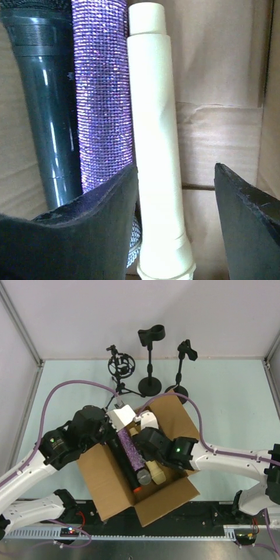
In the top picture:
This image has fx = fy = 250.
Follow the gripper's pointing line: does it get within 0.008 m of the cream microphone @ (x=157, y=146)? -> no
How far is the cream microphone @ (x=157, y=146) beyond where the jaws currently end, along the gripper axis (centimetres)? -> approximately 2.8 cm
